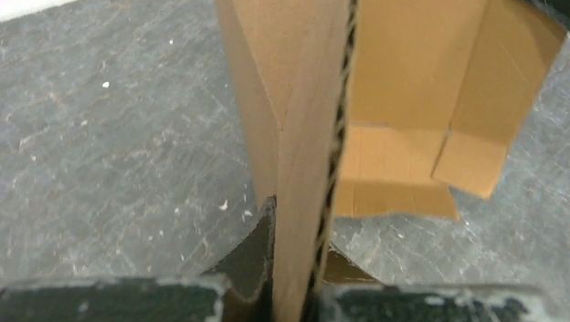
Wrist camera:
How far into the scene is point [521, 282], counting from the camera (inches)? About 15.7 inches.
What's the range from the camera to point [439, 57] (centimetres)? About 31.0 centimetres.
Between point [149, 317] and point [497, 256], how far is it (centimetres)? About 45.2 centimetres.
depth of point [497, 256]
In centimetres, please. About 40.9 centimetres.
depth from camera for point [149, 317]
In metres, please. About 0.032 metres.
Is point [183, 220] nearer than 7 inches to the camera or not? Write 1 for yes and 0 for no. 0
